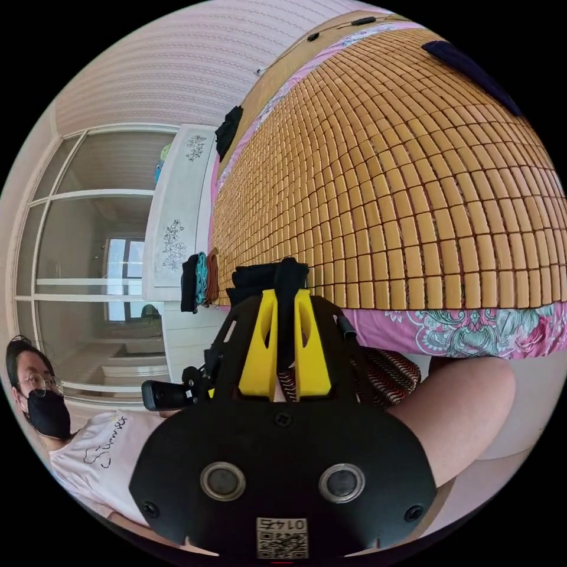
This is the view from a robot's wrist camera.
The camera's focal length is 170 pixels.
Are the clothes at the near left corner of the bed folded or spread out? Folded
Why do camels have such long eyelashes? Their long eyelashes help keep blowing sand out of their eyes.
Q: distance between the bamboo mat at (413, 195) and the spot at pixel (365, 198) (cm)? Estimated: 8.0 centimetres.
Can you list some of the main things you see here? A bed, a tiled mat, folded clothes, a white cabinet, glass panels and a masked person
Which of these two is further from the camera: the spot at pixel (214, 231), the bamboo mat at (413, 195)? The spot at pixel (214, 231) is farther.
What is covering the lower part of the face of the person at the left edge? A black face mask
